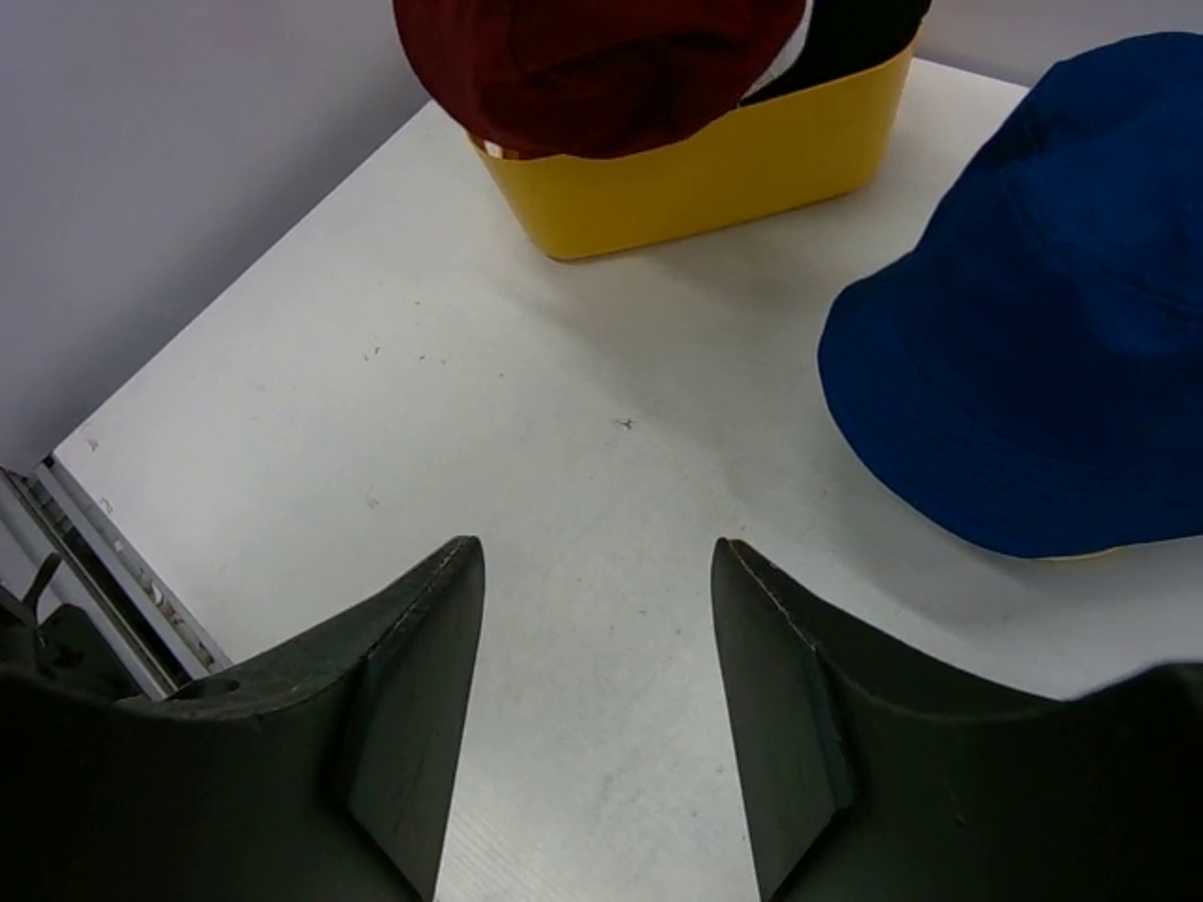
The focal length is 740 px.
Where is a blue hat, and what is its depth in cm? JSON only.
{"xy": [1012, 374], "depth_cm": 28.4}
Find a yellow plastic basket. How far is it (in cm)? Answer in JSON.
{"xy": [809, 145], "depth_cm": 49.2}
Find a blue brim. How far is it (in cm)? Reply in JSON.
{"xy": [1017, 502], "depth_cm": 31.1}
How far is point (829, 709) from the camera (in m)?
0.07
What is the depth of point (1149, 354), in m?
0.24
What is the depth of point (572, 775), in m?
0.41
